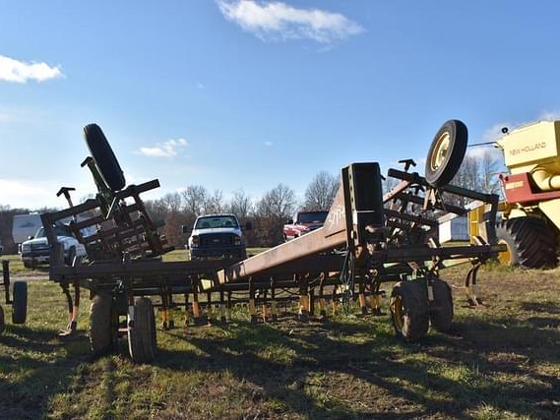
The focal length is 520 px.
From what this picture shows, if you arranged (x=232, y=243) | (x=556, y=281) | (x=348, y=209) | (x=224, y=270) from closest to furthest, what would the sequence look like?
(x=348, y=209) < (x=224, y=270) < (x=556, y=281) < (x=232, y=243)

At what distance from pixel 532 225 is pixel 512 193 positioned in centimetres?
93

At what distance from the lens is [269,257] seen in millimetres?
4819

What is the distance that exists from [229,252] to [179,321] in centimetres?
640

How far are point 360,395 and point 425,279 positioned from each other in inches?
85.2

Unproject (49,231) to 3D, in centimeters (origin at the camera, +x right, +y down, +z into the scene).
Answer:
(-243, 23, 546)

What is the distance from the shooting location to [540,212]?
11.6 meters

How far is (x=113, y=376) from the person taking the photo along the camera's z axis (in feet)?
16.1

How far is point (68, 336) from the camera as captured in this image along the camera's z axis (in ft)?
18.3

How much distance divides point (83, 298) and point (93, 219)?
413 centimetres

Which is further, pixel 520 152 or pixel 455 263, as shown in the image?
pixel 520 152

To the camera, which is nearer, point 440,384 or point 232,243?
point 440,384

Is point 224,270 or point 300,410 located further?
point 224,270

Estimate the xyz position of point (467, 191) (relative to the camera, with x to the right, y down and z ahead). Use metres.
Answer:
(2.14, -0.21, 5.98)

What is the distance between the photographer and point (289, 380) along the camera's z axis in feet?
15.5

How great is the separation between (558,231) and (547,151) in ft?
5.89

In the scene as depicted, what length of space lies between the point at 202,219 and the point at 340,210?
12079 mm

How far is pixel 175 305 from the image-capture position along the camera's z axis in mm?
6506

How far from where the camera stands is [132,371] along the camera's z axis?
5.05 meters

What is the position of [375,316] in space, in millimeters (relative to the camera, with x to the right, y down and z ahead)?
(1282, 1430, 7046)

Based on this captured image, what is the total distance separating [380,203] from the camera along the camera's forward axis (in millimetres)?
3779

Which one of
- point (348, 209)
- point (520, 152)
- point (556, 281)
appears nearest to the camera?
point (348, 209)

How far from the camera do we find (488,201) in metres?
6.07
